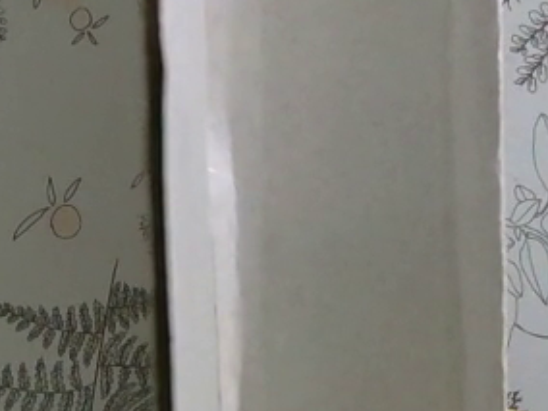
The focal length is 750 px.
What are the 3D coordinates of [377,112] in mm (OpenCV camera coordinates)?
(9, -8, 62)

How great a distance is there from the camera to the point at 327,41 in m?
0.062

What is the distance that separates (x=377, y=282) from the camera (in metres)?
0.061

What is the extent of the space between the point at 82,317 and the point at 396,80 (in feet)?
0.505

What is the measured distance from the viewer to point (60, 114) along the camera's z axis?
7.81 inches

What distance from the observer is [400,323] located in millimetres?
61

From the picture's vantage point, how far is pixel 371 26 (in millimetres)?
62

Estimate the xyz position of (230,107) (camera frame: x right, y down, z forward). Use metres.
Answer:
(-0.003, -0.008, 0.061)

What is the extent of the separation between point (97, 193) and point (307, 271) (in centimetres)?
14.5

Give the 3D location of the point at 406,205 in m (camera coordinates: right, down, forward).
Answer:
(0.011, 0.000, 0.062)

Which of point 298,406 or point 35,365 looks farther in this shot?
point 35,365

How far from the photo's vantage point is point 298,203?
0.202 feet

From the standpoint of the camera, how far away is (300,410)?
6.1cm

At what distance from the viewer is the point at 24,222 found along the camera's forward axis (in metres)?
0.199

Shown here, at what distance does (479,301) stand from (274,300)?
1.7cm

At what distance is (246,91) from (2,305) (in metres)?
0.157

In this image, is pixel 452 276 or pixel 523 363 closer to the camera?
pixel 452 276

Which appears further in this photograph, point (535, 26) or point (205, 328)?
point (535, 26)

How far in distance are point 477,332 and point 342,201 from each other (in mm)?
16

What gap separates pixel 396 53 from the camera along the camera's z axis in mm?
62
